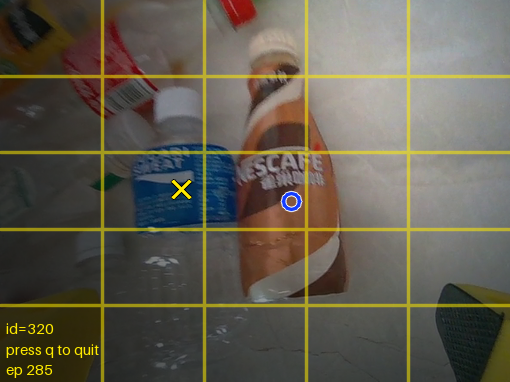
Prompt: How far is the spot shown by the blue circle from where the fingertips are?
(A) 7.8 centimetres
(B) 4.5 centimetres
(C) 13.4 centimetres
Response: (A) 7.8 centimetres

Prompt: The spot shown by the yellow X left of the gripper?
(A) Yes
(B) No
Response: (A) Yes

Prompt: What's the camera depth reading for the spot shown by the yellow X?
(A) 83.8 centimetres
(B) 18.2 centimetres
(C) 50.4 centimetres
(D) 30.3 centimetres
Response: (B) 18.2 centimetres

